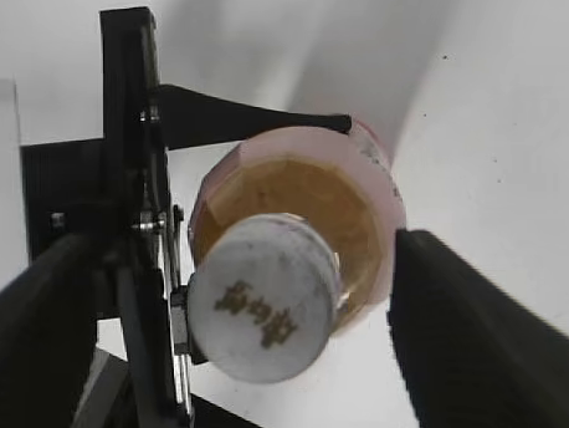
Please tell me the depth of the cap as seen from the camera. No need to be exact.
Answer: 0.12m.
